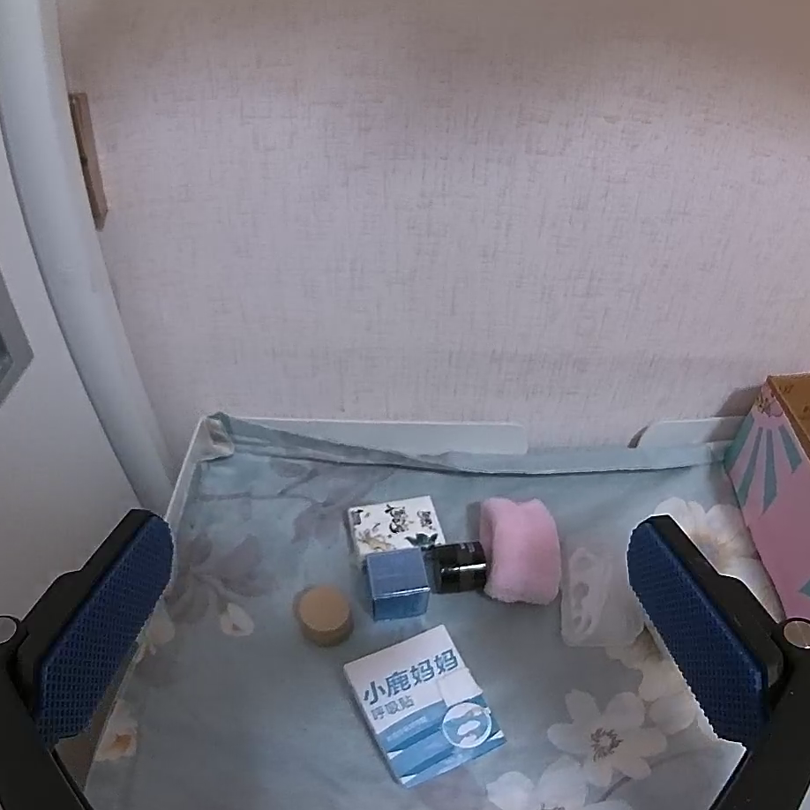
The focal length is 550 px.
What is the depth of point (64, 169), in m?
0.268
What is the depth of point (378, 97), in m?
0.302
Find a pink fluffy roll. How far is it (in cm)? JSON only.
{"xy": [521, 547], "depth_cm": 35.2}
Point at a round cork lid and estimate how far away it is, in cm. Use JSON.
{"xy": [322, 614], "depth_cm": 33.0}
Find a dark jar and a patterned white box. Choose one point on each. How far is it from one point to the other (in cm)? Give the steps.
Dark jar: pixel (461, 566), depth ≈ 35.7 cm
Patterned white box: pixel (396, 526), depth ≈ 38.9 cm
Gap in the image plane ≈ 4.9 cm
Depth gap = 38.9 − 35.7 = 3.2 cm
Total distance = √(gap in the image plane² + depth gap²) = √(4.9² + 3.2²) = 5.9 cm
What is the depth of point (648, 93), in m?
0.296
